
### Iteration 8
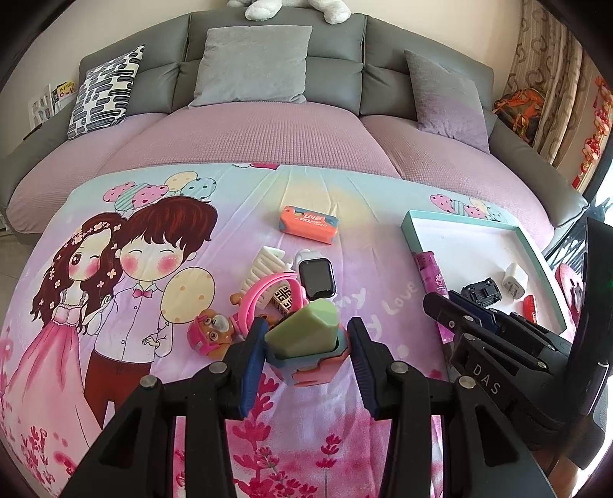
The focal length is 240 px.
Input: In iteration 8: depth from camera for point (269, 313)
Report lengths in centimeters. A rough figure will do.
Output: 19

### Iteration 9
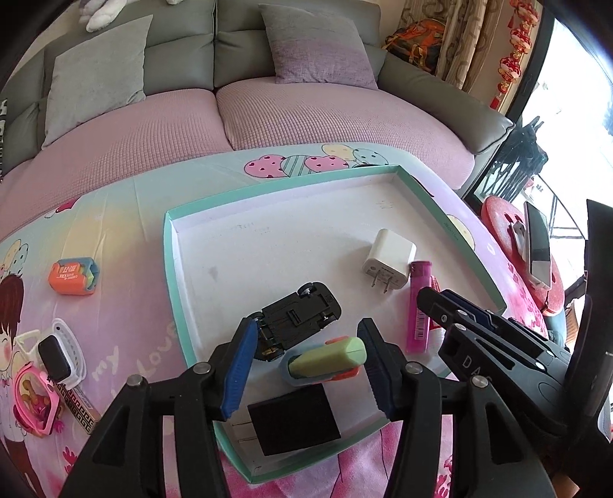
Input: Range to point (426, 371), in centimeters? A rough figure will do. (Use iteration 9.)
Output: 7
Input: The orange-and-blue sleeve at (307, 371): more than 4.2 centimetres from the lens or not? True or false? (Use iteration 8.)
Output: true
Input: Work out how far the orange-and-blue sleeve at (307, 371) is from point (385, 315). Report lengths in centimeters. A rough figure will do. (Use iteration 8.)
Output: 15
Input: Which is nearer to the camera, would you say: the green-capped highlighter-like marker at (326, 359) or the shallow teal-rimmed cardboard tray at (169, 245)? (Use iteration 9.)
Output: green-capped highlighter-like marker
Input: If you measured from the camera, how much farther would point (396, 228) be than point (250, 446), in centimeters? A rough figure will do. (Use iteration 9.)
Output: 13
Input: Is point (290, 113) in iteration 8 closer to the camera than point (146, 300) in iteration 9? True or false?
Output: false
